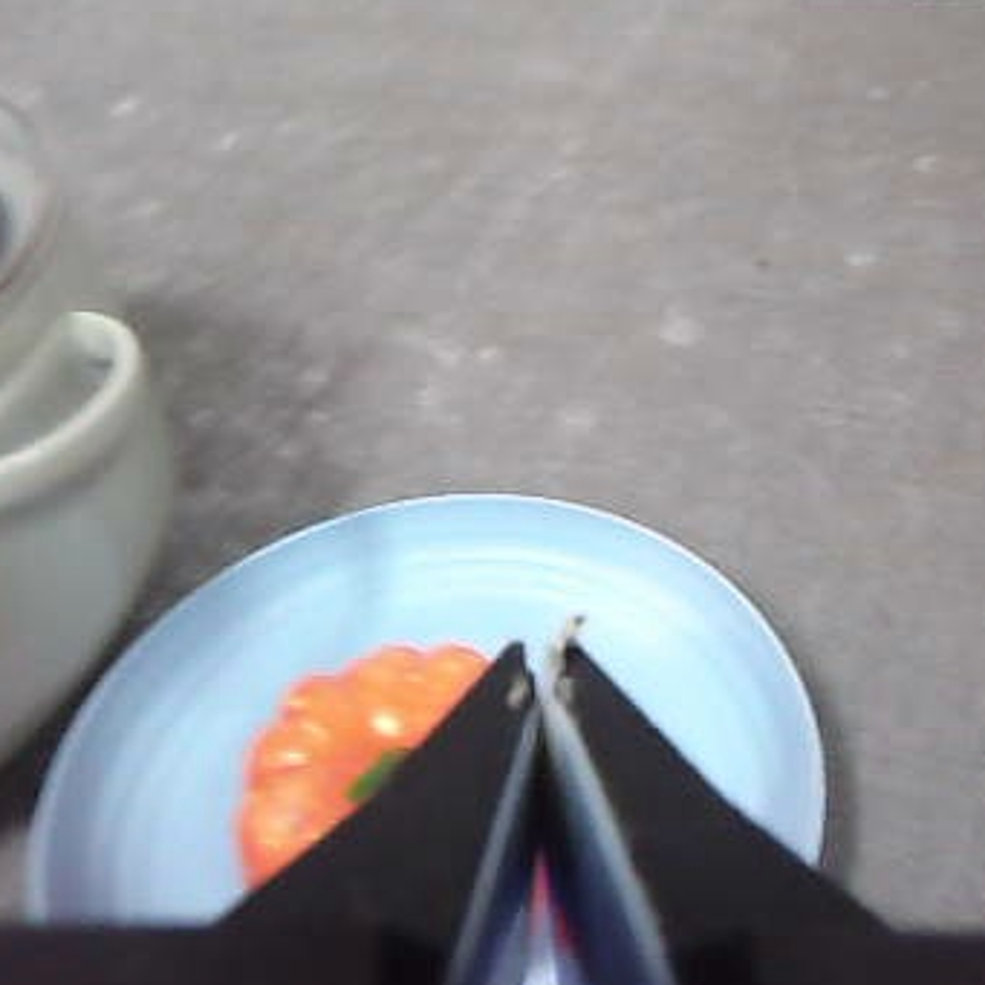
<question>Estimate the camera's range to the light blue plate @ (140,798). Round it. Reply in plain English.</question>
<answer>The camera's distance to the light blue plate @ (140,798) comes out to 36 cm.</answer>
